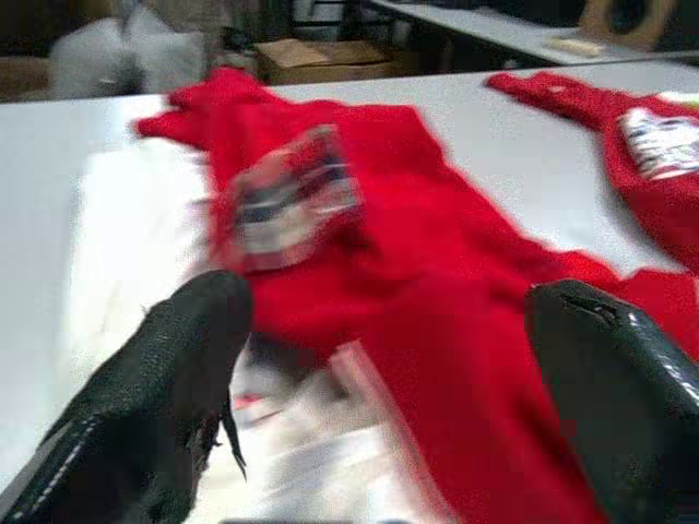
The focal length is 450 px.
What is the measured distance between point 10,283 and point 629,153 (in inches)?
23.33

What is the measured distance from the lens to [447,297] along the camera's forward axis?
0.174 m

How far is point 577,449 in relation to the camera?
0.080 meters

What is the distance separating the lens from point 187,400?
68mm

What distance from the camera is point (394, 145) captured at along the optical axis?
0.271 metres

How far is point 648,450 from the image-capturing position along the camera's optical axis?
63mm

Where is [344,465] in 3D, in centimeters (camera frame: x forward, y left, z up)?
(16.2, 0.3, -7.5)

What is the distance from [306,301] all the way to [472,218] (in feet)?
0.338

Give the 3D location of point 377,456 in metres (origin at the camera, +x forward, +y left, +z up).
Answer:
(0.164, -0.009, -0.072)

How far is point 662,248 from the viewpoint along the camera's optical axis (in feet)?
1.229

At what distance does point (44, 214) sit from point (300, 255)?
0.770 ft

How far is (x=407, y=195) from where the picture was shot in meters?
0.251

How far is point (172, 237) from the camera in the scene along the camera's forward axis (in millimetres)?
295

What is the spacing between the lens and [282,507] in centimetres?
14.7

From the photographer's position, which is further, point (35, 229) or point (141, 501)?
point (35, 229)

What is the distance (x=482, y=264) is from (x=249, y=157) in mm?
183

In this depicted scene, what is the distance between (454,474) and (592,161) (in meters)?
0.477

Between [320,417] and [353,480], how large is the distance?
0.115 ft

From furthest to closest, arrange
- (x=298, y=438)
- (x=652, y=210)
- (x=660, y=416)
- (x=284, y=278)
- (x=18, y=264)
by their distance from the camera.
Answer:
(x=652, y=210) → (x=18, y=264) → (x=284, y=278) → (x=298, y=438) → (x=660, y=416)

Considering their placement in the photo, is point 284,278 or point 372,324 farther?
point 284,278

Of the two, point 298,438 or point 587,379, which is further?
point 298,438

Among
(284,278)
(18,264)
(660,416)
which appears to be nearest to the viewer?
(660,416)

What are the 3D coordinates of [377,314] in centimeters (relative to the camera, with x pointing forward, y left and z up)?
(18.8, -1.0, -2.2)
